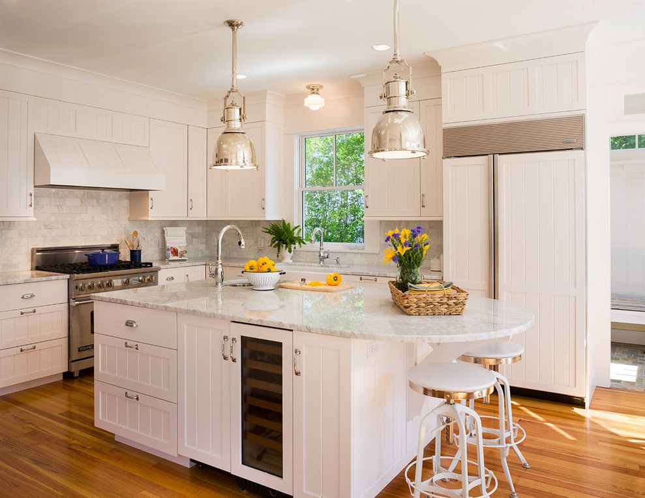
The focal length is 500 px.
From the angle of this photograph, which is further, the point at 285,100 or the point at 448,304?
the point at 285,100

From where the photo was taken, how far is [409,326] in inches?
87.8

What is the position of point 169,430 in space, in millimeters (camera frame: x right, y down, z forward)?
(-867, 1030, 2853)

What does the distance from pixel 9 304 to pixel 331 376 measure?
3.12 m

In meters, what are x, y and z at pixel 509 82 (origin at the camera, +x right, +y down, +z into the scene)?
(1.47, -1.31, 3.96)

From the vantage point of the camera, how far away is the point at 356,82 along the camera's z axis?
5206 mm

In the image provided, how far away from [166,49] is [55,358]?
2803 mm

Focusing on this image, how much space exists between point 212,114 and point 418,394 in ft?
14.8

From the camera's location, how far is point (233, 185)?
587 centimetres

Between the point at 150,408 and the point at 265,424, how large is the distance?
86cm

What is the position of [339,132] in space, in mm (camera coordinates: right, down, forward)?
(190, -1308, 5624)

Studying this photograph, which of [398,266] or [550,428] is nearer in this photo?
[398,266]

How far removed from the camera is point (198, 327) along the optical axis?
2.72m

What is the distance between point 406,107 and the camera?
2441 millimetres

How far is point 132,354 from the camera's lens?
305 centimetres

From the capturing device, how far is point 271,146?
569cm

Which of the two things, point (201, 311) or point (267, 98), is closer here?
point (201, 311)

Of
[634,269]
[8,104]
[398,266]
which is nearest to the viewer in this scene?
[398,266]

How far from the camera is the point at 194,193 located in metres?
5.93

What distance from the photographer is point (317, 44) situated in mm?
4077

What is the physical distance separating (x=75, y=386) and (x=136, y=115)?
2792mm

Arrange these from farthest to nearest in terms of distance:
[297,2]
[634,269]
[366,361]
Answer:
1. [634,269]
2. [297,2]
3. [366,361]

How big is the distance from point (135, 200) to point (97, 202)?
1.31ft
